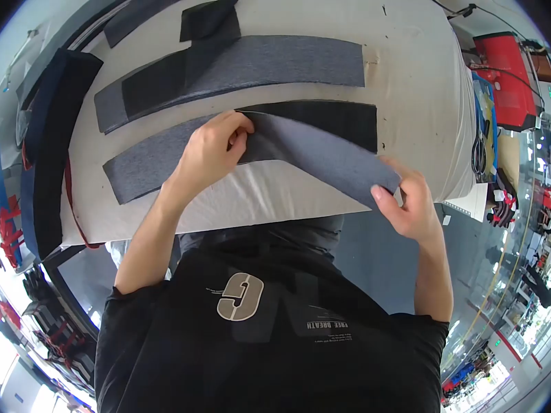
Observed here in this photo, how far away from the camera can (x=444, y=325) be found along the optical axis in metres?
0.225

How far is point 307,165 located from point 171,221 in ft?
0.653

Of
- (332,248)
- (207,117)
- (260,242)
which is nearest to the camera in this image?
(207,117)

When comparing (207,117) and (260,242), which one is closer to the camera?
(207,117)

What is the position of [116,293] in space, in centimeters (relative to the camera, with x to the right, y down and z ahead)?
(-24.0, 12.9, 23.4)

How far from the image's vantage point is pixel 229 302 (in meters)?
0.264

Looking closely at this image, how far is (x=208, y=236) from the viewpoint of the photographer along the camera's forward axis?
434mm

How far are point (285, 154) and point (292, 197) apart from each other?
0.294 ft

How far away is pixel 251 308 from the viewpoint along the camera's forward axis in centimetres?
25.6

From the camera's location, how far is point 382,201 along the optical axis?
0.209 meters

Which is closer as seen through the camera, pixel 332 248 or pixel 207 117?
pixel 207 117

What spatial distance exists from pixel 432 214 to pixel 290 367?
23.2 cm

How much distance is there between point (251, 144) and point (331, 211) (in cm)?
18.8

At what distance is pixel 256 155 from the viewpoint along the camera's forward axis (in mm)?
322

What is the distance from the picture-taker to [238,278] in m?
0.311

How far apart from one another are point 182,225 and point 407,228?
363 mm

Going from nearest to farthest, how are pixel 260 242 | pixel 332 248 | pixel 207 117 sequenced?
pixel 207 117 → pixel 260 242 → pixel 332 248

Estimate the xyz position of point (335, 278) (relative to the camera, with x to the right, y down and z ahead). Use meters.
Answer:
(0.103, 0.122, 0.340)

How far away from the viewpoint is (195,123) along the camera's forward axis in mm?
298

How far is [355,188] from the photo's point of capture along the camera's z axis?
0.249 metres

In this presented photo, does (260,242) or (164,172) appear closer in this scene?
(164,172)

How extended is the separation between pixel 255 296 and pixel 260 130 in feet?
0.789

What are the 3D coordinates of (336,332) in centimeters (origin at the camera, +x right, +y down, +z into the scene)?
(7.7, 15.4, 22.1)
